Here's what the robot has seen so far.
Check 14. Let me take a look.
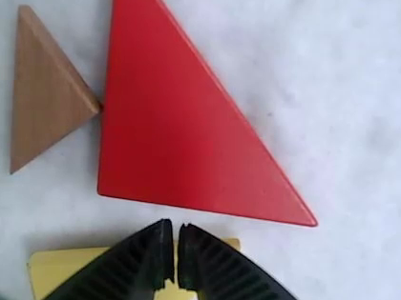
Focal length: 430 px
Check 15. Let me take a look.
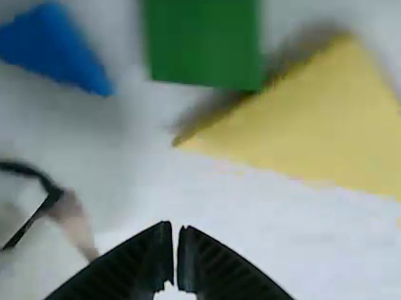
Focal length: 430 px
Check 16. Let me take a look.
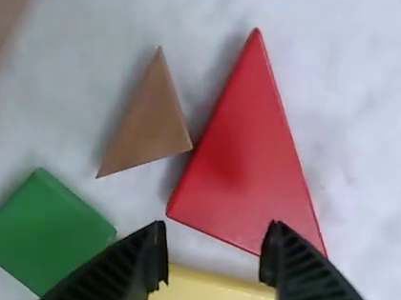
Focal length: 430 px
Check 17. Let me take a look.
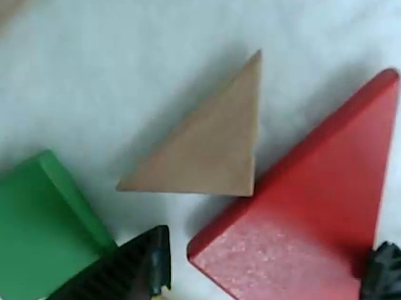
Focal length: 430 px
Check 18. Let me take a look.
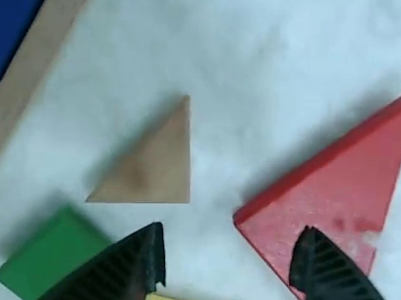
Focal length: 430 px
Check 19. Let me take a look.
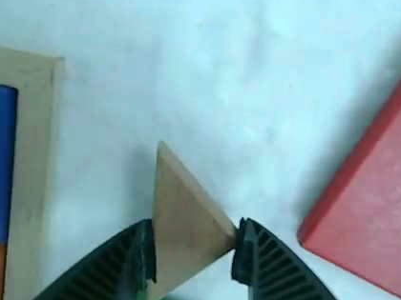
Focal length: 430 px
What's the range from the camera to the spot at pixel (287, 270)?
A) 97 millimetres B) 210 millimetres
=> A
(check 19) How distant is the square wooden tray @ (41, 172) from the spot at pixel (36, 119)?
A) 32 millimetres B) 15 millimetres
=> B
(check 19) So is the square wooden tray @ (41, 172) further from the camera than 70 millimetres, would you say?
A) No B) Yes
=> B
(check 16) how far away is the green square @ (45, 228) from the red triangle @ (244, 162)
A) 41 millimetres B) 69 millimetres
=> B
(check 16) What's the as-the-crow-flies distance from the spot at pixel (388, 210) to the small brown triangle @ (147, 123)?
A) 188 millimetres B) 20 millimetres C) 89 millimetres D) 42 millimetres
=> C
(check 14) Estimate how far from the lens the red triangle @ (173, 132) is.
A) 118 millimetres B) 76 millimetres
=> A
